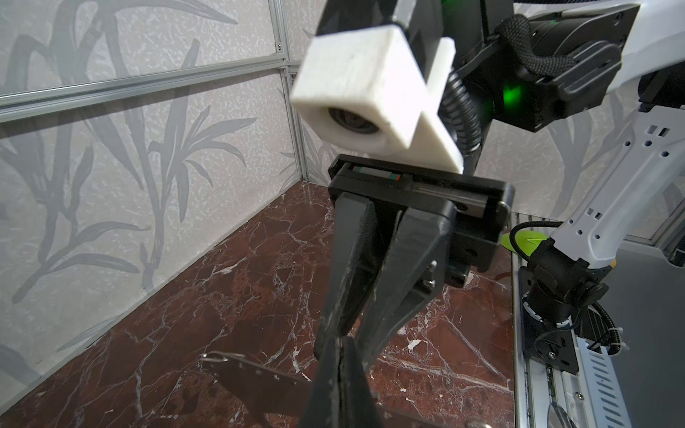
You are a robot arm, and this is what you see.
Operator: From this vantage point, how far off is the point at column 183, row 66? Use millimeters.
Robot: Approx. 551 mm.
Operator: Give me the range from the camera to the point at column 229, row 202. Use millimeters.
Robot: Approx. 733 mm.
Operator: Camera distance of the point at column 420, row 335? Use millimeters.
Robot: Approx. 440 mm.
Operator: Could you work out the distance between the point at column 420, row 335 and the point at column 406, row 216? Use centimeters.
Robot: Approx. 40.0 cm.
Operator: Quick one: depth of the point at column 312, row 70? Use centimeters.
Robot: Approx. 7.2 cm.
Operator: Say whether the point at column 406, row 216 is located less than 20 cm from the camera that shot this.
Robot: Yep.
